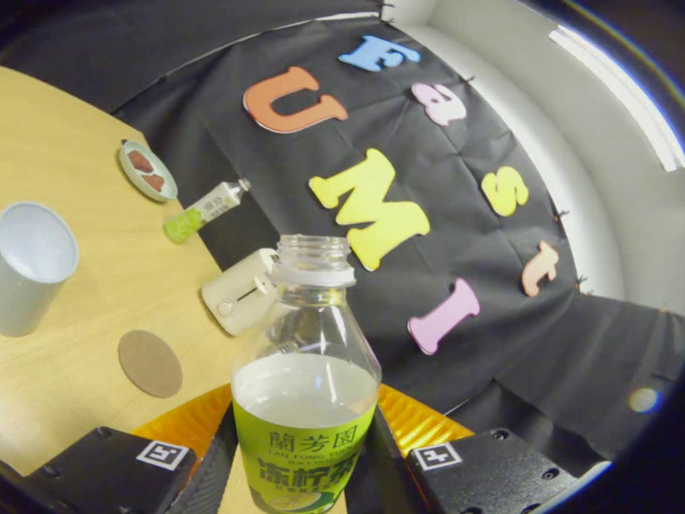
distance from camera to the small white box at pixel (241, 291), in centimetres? 44.5 centimeters
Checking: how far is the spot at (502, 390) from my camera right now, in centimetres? 76.5 centimeters
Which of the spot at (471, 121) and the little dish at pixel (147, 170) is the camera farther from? the spot at (471, 121)
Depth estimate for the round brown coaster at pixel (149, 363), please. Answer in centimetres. 25.0 centimeters
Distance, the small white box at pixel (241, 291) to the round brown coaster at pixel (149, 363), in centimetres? 22.1 centimeters
